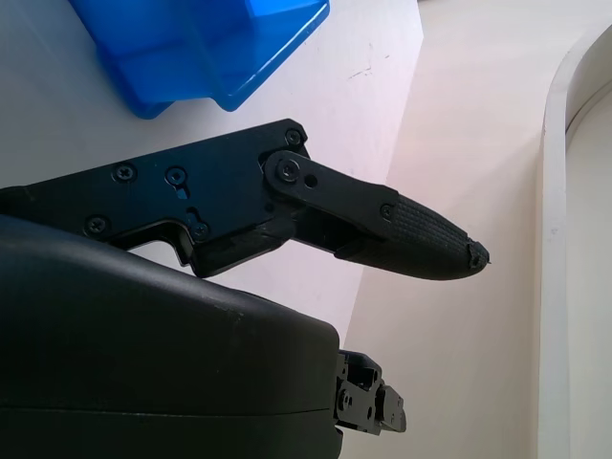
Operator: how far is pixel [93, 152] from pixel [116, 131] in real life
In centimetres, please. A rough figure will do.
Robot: 2 cm
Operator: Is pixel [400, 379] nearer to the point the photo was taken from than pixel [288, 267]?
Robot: No
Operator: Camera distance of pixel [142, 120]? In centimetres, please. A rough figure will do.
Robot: 24 cm
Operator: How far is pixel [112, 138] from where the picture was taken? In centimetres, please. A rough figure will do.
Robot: 22 cm
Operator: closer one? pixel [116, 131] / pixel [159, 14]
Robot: Pixel [159, 14]
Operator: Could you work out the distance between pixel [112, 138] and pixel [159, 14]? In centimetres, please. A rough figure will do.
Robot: 8 cm
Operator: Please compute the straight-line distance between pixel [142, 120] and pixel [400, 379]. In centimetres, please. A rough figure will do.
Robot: 39 cm
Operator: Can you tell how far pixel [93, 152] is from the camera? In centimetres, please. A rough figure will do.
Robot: 21 cm
